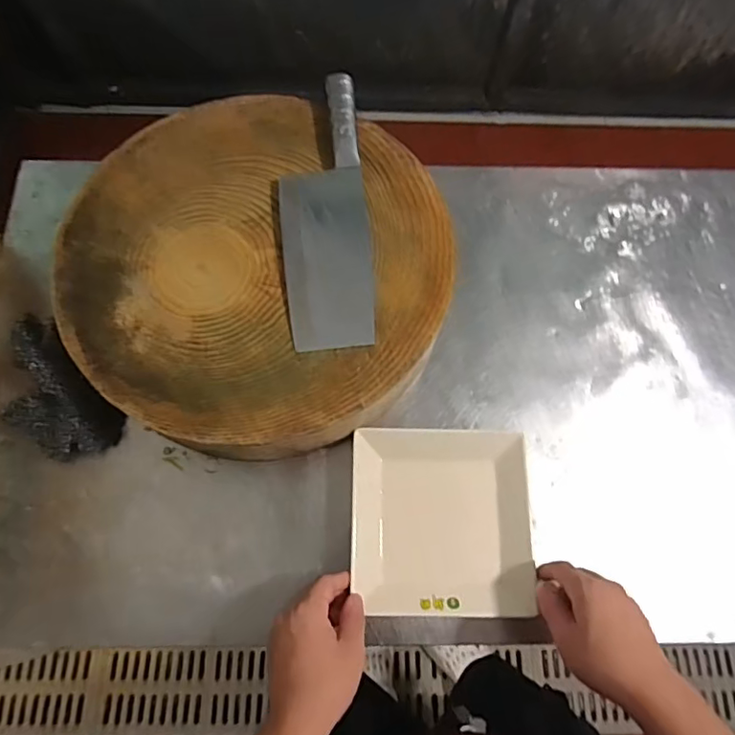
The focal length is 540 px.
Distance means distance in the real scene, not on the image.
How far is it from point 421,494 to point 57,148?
6.352 ft

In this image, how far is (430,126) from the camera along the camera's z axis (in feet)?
5.269

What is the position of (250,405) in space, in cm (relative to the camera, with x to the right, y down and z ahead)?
(-11.4, 3.7, 52.7)

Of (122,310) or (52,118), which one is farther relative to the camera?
(52,118)

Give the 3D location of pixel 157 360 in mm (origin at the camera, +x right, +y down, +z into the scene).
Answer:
(-210, -7, 541)

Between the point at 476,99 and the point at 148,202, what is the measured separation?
154.9 cm

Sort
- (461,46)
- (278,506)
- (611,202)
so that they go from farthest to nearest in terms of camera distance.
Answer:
(461,46) → (611,202) → (278,506)

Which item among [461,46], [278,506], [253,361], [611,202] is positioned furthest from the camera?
[461,46]

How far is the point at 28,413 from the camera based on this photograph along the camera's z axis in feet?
1.933

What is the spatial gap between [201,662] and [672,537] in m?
1.138

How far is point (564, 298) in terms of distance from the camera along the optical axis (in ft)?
2.255

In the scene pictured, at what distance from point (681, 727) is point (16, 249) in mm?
879

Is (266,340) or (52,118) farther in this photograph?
(52,118)

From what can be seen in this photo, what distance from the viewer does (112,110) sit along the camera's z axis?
1991mm

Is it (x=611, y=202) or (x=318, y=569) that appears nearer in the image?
(x=318, y=569)

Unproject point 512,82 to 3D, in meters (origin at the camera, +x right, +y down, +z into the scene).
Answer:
(0.477, -0.937, 1.780)

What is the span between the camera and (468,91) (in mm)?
1803

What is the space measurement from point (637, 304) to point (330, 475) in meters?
0.446

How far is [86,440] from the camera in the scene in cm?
60.2

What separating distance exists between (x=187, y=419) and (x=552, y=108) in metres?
1.837

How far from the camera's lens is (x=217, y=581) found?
1.921 feet

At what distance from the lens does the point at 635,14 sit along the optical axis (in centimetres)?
156.2

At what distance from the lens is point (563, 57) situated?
1684mm
